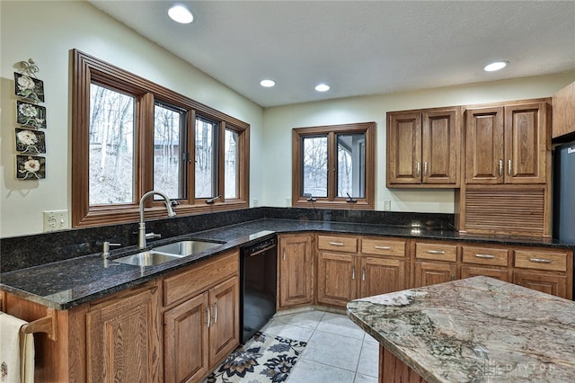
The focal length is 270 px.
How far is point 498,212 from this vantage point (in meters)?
2.67

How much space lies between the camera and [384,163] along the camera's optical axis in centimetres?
327

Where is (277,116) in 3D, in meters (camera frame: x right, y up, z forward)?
(-0.14, 1.04, 3.81)

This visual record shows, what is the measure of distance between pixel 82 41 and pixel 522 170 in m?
3.64

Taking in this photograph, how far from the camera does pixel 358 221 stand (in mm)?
3361

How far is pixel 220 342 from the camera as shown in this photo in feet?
6.64

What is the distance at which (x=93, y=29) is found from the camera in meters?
1.76

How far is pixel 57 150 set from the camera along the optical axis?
1580 millimetres

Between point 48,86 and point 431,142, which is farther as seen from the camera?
point 431,142

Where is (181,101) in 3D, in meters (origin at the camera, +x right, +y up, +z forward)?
(-0.95, 0.80, 2.44)

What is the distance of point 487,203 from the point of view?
271cm

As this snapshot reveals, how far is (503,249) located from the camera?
2387mm

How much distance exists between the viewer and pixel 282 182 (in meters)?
3.77

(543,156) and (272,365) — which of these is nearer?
(272,365)

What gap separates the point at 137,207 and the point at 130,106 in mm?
782

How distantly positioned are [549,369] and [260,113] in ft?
11.9

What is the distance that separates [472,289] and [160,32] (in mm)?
2548

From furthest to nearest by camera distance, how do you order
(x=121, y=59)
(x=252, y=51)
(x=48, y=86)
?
(x=252, y=51) > (x=121, y=59) > (x=48, y=86)

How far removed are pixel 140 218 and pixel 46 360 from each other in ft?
3.14

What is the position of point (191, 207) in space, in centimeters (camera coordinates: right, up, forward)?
(-90, -15, 259)

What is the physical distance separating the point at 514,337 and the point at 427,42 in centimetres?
206

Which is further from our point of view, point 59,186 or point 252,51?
point 252,51

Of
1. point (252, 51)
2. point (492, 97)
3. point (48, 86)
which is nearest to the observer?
point (48, 86)
